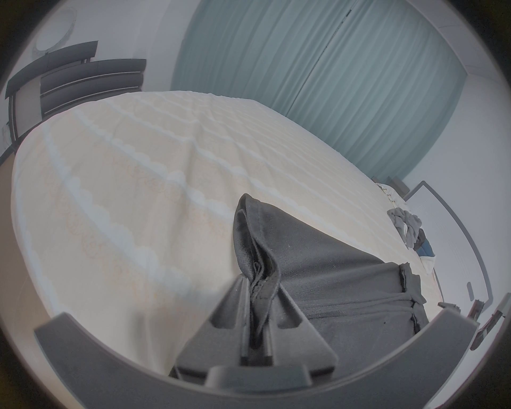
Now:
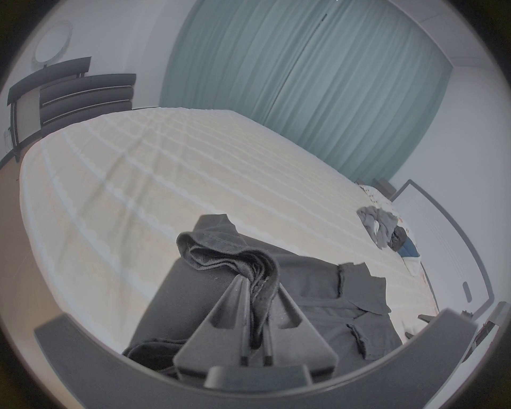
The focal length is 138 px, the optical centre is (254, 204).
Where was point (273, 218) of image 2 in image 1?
[357, 226]
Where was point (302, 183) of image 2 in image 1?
[350, 185]
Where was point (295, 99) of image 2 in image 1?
[318, 93]
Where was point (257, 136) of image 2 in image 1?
[293, 131]
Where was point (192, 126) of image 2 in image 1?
[239, 115]
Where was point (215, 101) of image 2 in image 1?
[233, 89]
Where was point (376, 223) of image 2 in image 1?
[405, 225]
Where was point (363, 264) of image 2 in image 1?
[407, 263]
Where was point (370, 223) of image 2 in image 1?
[400, 225]
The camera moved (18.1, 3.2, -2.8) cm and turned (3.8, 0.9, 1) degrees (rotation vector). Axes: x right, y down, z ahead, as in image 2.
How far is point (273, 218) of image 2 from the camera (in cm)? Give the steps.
Match in image 1: (357, 226)
Lens distortion: too large to triangulate
Depth by eye ≈ 28.6 cm
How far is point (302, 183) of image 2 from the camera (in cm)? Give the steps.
Match in image 1: (350, 185)
Lens distortion: too large to triangulate
Depth by eye ≈ 49.9 cm
